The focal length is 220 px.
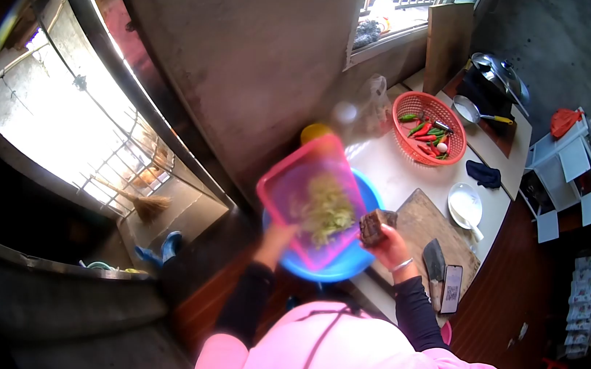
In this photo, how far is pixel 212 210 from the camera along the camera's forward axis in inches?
56.04

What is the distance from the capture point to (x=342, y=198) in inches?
23.28

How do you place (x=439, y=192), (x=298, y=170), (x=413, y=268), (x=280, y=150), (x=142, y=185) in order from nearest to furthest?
(x=413, y=268), (x=298, y=170), (x=280, y=150), (x=439, y=192), (x=142, y=185)

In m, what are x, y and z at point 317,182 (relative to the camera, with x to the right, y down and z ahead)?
(0.055, -0.004, 0.570)

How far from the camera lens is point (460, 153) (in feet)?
2.182

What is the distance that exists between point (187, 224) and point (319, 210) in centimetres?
118.0

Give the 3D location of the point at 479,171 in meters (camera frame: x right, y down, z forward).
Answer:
(0.784, -0.061, 0.717)

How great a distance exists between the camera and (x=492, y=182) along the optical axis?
68.2 centimetres

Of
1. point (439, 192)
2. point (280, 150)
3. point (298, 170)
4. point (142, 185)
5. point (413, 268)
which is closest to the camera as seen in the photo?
point (413, 268)

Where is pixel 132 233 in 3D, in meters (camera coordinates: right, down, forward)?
(-1.443, 0.412, 1.538)

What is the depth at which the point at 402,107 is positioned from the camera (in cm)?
80.0

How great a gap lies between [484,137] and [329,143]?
870 mm

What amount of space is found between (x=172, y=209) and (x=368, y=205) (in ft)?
6.150

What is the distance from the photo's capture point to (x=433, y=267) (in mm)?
568

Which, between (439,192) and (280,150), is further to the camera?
(439,192)

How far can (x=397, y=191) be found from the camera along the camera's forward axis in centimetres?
70.0

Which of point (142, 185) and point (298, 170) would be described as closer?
point (298, 170)

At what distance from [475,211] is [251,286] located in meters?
0.822

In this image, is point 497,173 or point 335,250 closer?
point 335,250

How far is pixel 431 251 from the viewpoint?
58.2 cm

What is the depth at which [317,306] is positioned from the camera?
442 millimetres

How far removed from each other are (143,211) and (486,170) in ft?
7.619

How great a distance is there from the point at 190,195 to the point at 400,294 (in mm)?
1701
